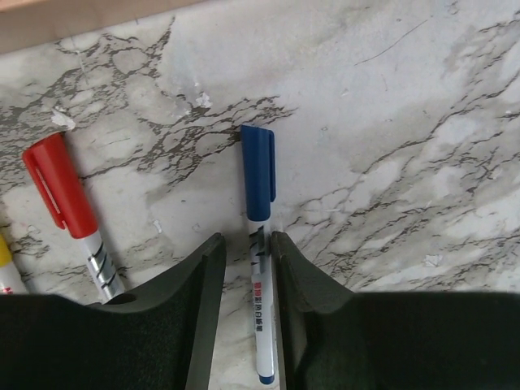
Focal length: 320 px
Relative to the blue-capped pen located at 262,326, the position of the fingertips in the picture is higher.
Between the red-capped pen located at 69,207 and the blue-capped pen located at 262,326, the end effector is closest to the blue-capped pen.
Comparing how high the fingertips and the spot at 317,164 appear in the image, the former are lower.
